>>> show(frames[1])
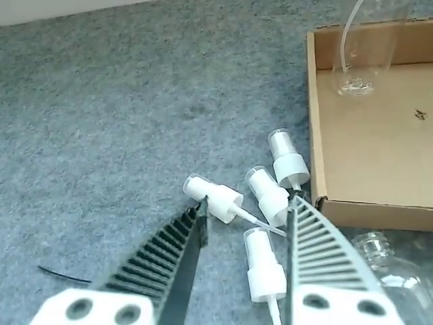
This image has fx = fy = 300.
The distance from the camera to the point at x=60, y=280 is 22.2 centimetres.
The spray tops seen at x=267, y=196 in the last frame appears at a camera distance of 19.9 centimetres.
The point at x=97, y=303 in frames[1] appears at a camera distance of 7.5 centimetres.
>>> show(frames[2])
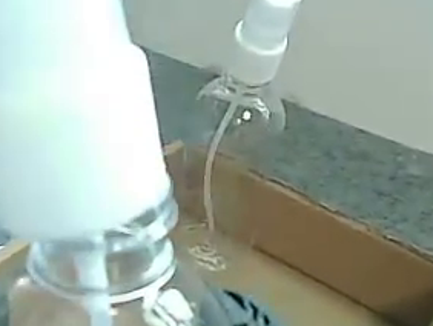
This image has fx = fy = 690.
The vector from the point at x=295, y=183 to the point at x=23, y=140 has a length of 35.3 centimetres.
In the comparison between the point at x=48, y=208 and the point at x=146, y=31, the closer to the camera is the point at x=48, y=208.
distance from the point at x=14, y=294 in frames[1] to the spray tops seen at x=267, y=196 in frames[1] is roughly 19.7 centimetres
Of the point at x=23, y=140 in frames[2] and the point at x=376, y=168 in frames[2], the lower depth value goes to the point at x=23, y=140 in frames[2].
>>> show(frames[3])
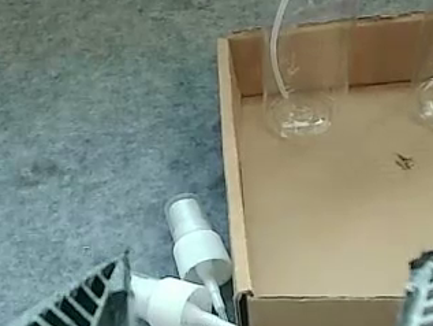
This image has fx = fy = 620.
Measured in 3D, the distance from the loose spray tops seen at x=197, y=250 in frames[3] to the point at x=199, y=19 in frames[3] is 19.2 centimetres.
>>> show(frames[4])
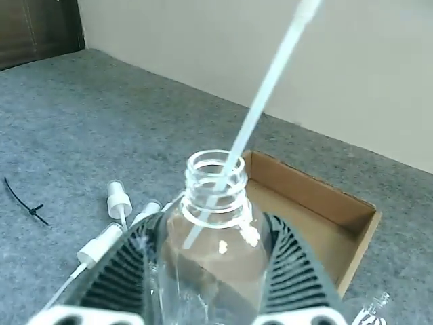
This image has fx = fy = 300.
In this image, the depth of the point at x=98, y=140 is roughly 42.6 centimetres.
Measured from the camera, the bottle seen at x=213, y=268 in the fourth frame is 9.8 centimetres away.
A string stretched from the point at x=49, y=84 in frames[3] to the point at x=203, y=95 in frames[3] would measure 9.6 centimetres.
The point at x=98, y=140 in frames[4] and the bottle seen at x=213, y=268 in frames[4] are 37.0 centimetres apart.
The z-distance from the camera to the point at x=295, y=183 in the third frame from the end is 42.4 centimetres.
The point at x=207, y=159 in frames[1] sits 25.2 centimetres from the camera.
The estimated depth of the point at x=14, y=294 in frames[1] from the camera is 22.3 centimetres.
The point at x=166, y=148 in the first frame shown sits 26.7 centimetres from the camera.
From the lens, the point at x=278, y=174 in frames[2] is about 42.9 centimetres away.
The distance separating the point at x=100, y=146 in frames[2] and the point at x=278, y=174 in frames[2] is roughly 35.4 centimetres.
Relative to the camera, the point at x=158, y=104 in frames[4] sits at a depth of 51.7 centimetres.
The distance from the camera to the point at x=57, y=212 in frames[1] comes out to 25.4 centimetres.
